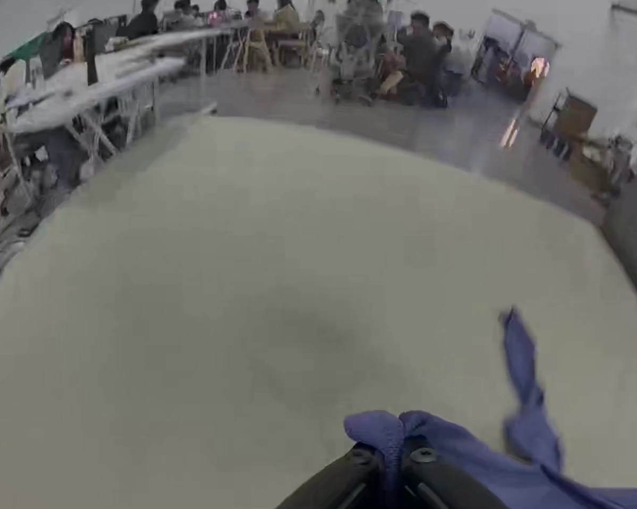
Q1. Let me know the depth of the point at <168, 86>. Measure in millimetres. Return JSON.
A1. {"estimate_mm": 3567}

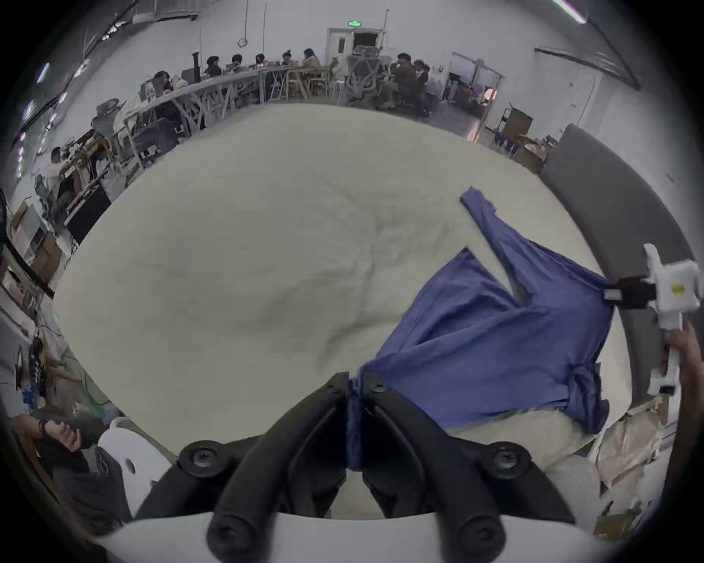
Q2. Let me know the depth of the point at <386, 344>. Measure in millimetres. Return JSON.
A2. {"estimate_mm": 248}

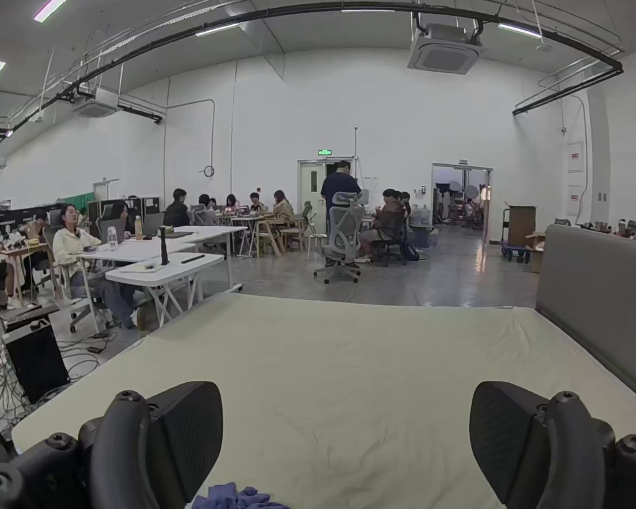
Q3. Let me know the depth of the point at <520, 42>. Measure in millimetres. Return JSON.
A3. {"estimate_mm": 4279}

